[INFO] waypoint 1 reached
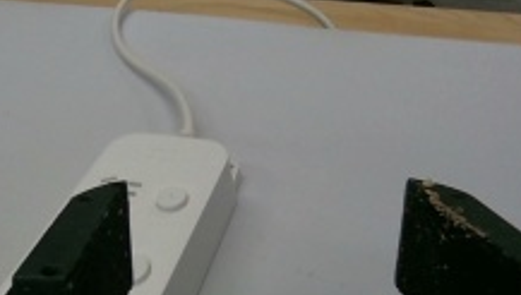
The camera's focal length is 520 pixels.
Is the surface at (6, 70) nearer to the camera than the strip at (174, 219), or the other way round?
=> strip at (174, 219)
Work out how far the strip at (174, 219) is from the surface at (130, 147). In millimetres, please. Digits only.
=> 61
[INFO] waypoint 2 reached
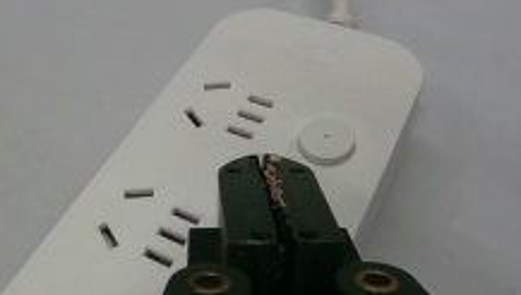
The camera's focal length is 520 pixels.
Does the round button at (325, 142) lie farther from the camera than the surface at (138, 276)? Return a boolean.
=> true
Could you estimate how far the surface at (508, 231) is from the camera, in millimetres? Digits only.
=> 159
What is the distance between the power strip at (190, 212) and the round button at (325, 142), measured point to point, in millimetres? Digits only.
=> 40
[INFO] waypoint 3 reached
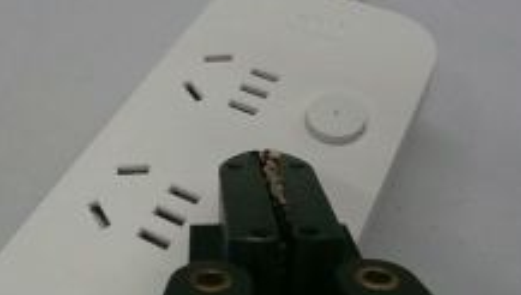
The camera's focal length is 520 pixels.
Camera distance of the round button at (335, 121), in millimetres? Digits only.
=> 129
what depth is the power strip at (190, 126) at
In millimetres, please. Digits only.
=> 130
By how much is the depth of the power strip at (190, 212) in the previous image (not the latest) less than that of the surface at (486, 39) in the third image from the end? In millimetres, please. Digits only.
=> 318
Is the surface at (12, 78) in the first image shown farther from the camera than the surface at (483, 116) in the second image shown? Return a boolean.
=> true
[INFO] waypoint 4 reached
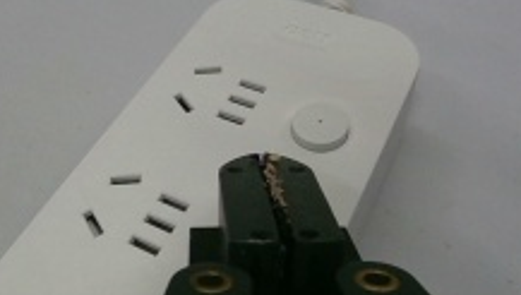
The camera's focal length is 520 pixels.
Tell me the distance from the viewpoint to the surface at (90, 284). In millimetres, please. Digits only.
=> 108
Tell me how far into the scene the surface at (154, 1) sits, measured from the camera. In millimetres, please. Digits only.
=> 224
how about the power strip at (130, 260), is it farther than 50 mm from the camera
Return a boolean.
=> true
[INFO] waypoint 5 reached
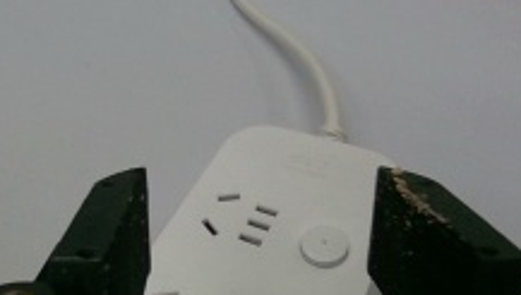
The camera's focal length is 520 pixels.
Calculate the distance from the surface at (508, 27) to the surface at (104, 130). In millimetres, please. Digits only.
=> 222
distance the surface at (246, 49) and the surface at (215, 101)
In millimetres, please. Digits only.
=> 48
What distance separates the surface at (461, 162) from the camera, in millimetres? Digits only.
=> 229
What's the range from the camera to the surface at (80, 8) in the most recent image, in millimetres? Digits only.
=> 345
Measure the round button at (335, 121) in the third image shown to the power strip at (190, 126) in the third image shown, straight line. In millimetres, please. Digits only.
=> 35
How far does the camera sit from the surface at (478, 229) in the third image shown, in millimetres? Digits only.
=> 149
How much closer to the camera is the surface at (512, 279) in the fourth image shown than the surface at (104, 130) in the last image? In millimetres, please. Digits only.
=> 111
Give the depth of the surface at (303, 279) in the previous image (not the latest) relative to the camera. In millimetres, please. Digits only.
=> 77
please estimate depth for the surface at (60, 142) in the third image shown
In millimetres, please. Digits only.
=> 165
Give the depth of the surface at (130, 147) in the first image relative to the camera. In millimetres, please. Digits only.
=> 268
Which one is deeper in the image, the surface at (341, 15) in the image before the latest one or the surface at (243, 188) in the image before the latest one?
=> surface at (341, 15) in the image before the latest one
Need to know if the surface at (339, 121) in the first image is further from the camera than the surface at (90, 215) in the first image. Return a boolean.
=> true
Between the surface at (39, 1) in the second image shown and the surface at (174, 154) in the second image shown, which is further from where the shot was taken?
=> surface at (39, 1) in the second image shown
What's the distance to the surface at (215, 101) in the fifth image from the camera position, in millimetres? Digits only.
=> 266
